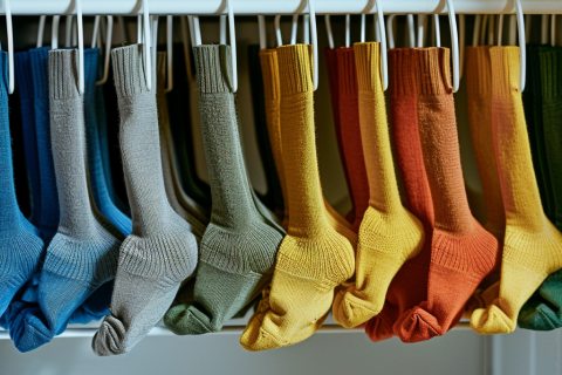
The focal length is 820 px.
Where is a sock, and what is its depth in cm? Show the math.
Pixel: (151, 218)
Edges: (142, 45), (144, 335)
Size in the image = √((144 − 142)² + (335 − 45)²) = 290 px
Actual size ≈ 36.8 cm
Distance = focal length × actual size / size in the image = 820 × 36.8 / 290 = 104.1 cm
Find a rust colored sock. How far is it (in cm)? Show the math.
Pixel: (450, 210)
Edges: (438, 48), (447, 329)
Size in the image = √((447 − 438)² + (329 − 48)²) = 281 px
Actual size ≈ 36.8 cm
Distance = focal length × actual size / size in the image = 820 × 36.8 / 281 = 107.4 cm
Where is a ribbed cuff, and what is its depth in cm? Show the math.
Pixel: (130, 70)
Edges: (127, 46), (134, 94)
Size in the image = √((134 − 127)² + (94 − 46)²) = 49 px
Actual size ≈ 5.8 cm
Distance = focal length × actual size / size in the image = 820 × 5.8 / 49 = 97.1 cm
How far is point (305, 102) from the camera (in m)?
1.01
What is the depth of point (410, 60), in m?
1.03
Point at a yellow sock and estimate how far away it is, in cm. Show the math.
Pixel: (306, 230)
Edges: (294, 342), (303, 45)
Size in the image = √((303 − 294)² + (342 − 45)²) = 297 px
Actual size ≈ 38.5 cm
Distance = focal length × actual size / size in the image = 820 × 38.5 / 297 = 106.3 cm
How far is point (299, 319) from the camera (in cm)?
106.9
